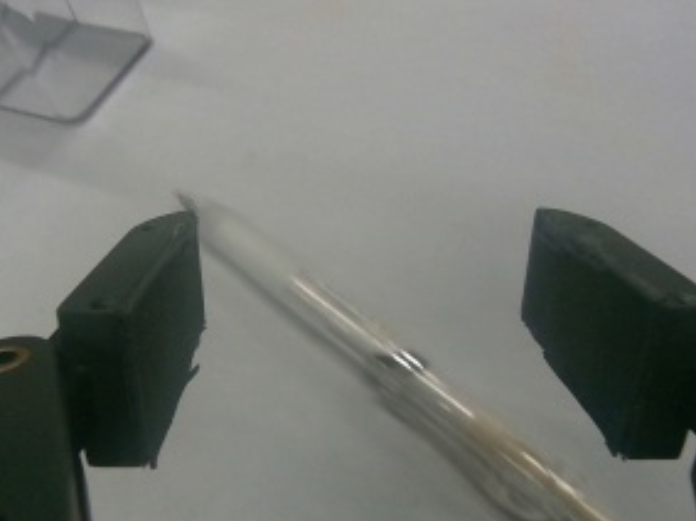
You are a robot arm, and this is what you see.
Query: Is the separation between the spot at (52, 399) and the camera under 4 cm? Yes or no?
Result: no
